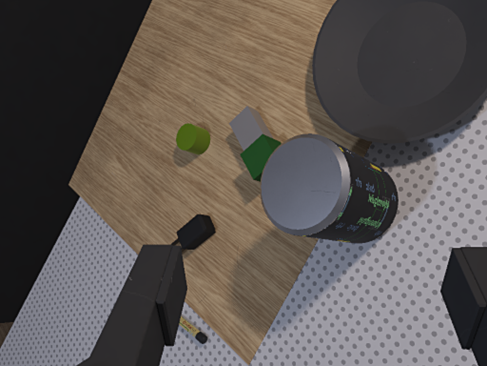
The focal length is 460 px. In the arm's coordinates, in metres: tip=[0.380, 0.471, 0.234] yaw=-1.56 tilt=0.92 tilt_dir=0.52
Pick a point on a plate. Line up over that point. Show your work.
Plate: at (412, 48)
Spot straight below the gripper: (483, 271)
Gap right in the image ~ -0.046 m
Gap up in the image ~ 0.196 m
Image right, in the arm's axes = (cos(yaw), sin(yaw)) = (cos(-1.56), sin(-1.56)) = (0.011, -1.000)
Image up, in the arm's axes = (-sin(yaw), cos(yaw)) = (1.000, 0.011)
Move = gap right * image right + gap up * image up = -0.046 * (0.011, -1.000) + 0.196 * (1.000, 0.011) = (0.195, 0.048) m
Goal = tip + move = (0.380, 0.471) + (0.195, 0.048) = (0.575, 0.519) m
Length of the move = sqrt(0.195**2 + 0.048**2) = 0.201 m
Lined up before the move (within 0.02 m)? 0.201 >= 0.02, so no
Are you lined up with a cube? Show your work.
Cube: at (259, 155)
Spot straight below the gripper: (483, 271)
Gap right in the image ~ -0.190 m
Gap up in the image ~ 0.109 m
Image right, in the arm's axes = (cos(yaw), sin(yaw)) = (cos(-1.56), sin(-1.56)) = (0.011, -1.000)
Image up, in the arm's axes = (-sin(yaw), cos(yaw)) = (1.000, 0.011)
Move = gap right * image right + gap up * image up = -0.190 * (0.011, -1.000) + 0.109 * (1.000, 0.011) = (0.107, 0.191) m
Goal = tip + move = (0.380, 0.471) + (0.107, 0.191) = (0.487, 0.662) m
Length of the move = sqrt(0.107**2 + 0.191**2) = 0.219 m
Lined up (within 0.02 m)? 0.219 >= 0.02, so no
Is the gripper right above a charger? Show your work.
Charger: at (195, 233)
Spot straight below the gripper: (483, 271)
Gap right in the image ~ -0.281 m
Gap up in the image ~ 0.038 m
Image right, in the arm's axes = (cos(yaw), sin(yaw)) = (cos(-1.56), sin(-1.56)) = (0.011, -1.000)
Image up, in the arm's axes = (-sin(yaw), cos(yaw)) = (1.000, 0.011)
Move = gap right * image right + gap up * image up = -0.281 * (0.011, -1.000) + 0.038 * (1.000, 0.011) = (0.035, 0.281) m
Goal = tip + move = (0.380, 0.471) + (0.035, 0.281) = (0.415, 0.752) m
Length of the move = sqrt(0.035**2 + 0.281**2) = 0.283 m
Lined up (within 0.02 m)? 0.283 >= 0.02, so no
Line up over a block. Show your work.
Block: at (248, 127)
Spot straight below the gripper: (483, 271)
Gap right in the image ~ -0.213 m
Gap up in the image ~ 0.145 m
Image right, in the arm's axes = (cos(yaw), sin(yaw)) = (cos(-1.56), sin(-1.56)) = (0.011, -1.000)
Image up, in the arm's axes = (-sin(yaw), cos(yaw)) = (1.000, 0.011)
Move = gap right * image right + gap up * image up = -0.213 * (0.011, -1.000) + 0.145 * (1.000, 0.011) = (0.143, 0.215) m
Goal = tip + move = (0.380, 0.471) + (0.143, 0.215) = (0.523, 0.686) m
Length of the move = sqrt(0.143**2 + 0.215**2) = 0.258 m
Lined up before the move (within 0.02 m)? 0.258 >= 0.02, so no
